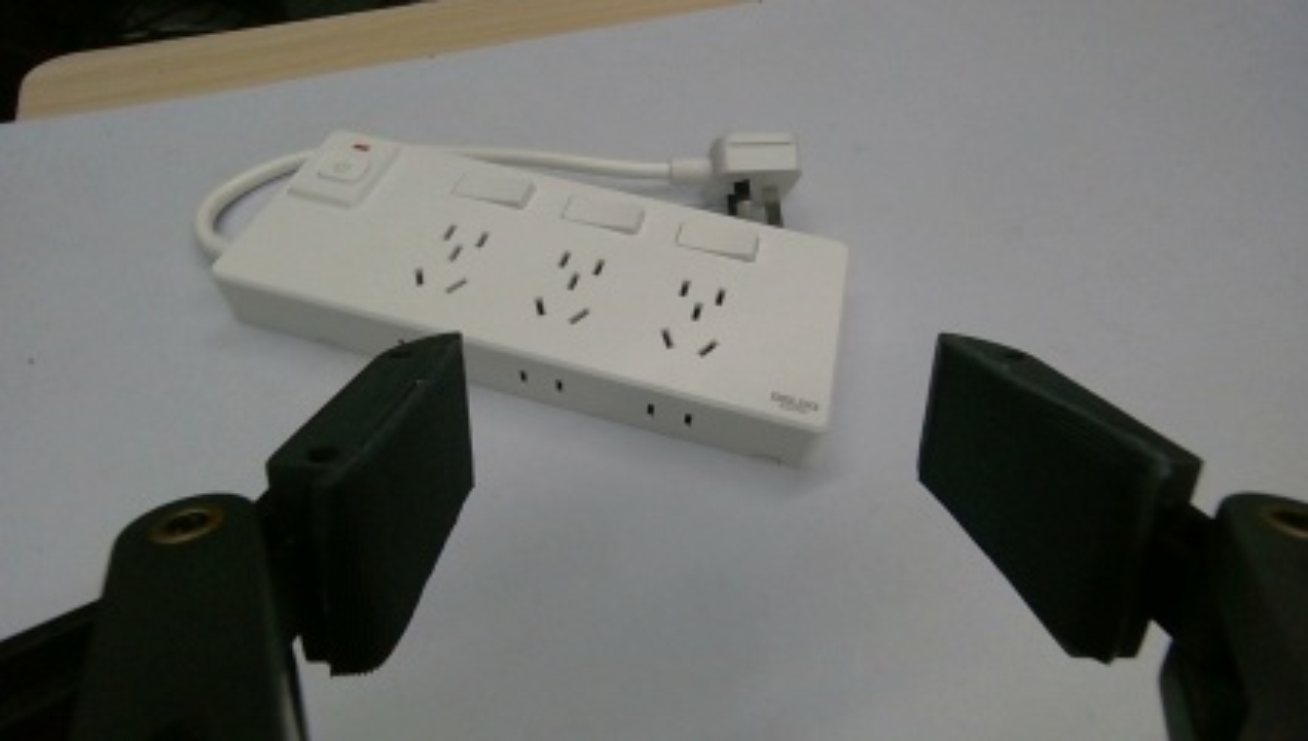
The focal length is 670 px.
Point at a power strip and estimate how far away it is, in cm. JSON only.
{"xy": [643, 310], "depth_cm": 22.8}
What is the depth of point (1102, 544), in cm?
7.6
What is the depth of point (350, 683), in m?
0.18
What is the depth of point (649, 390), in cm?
21.3
